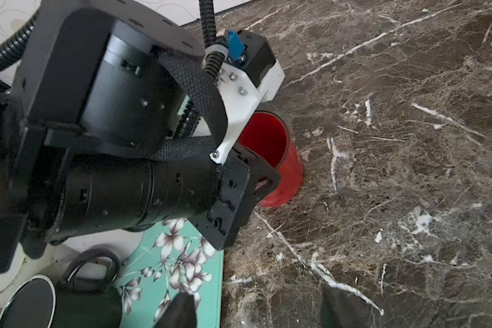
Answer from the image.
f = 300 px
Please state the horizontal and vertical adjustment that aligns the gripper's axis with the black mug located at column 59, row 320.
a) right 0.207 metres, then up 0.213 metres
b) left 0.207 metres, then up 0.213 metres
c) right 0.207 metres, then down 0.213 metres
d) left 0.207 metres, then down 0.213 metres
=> d) left 0.207 metres, then down 0.213 metres
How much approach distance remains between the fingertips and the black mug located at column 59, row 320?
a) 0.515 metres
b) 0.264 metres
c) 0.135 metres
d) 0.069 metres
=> c) 0.135 metres
